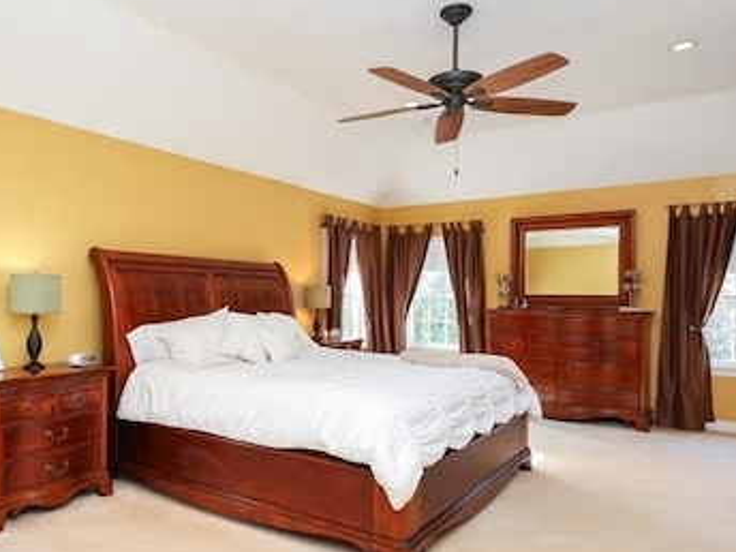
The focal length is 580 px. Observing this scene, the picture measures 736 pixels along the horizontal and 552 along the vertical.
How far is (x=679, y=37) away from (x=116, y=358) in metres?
4.54

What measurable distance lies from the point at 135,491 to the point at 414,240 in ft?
16.1

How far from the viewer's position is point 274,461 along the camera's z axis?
319cm

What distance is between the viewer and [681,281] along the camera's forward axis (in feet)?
20.9

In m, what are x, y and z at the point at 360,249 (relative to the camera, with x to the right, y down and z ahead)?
(-0.14, -0.33, 7.44)

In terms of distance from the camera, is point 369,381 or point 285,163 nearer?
point 369,381

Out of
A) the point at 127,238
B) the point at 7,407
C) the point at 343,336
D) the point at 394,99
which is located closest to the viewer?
the point at 7,407

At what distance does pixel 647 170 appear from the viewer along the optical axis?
6.52 metres

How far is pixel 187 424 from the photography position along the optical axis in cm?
353

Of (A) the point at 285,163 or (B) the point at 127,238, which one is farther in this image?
(A) the point at 285,163

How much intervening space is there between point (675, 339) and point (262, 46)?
4992 millimetres

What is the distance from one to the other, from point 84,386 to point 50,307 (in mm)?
546

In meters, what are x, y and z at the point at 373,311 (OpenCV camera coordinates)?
(0.02, 0.47, 7.60)

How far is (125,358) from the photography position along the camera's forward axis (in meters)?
4.03

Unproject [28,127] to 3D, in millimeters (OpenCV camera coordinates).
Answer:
(-2325, -1018, 3763)

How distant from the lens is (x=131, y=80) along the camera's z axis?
13.3 ft

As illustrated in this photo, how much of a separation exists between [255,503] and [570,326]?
169 inches

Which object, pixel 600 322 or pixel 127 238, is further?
pixel 600 322

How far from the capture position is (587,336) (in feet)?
21.1

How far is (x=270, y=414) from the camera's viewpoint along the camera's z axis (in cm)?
319

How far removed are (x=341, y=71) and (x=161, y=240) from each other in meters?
2.02

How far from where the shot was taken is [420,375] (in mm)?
3898

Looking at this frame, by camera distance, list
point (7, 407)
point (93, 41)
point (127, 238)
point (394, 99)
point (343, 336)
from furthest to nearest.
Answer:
point (343, 336)
point (394, 99)
point (127, 238)
point (93, 41)
point (7, 407)
